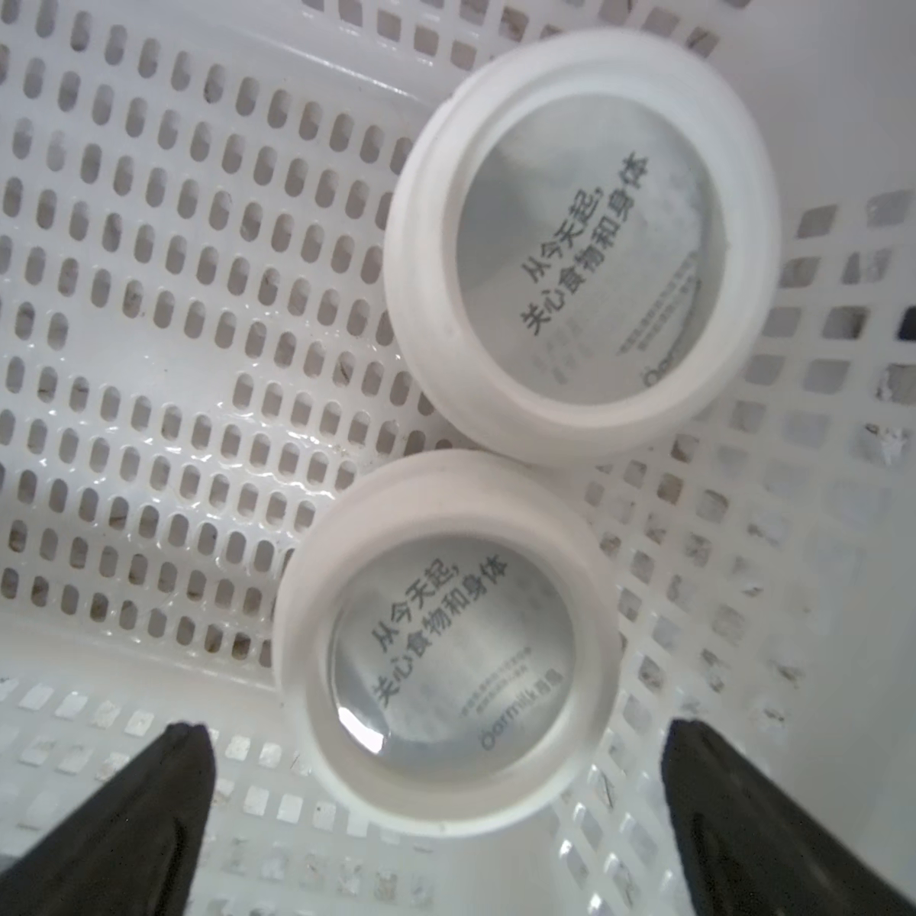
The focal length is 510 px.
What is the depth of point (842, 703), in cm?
8.6
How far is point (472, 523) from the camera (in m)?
0.09
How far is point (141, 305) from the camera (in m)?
0.16
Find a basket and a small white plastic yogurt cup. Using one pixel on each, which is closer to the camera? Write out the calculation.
Basket: pixel (62, 373), depth ≈ 15.9 cm
Small white plastic yogurt cup: pixel (582, 224), depth ≈ 8.8 cm
Compare the depths: 8.8 < 15.9
Closer: small white plastic yogurt cup
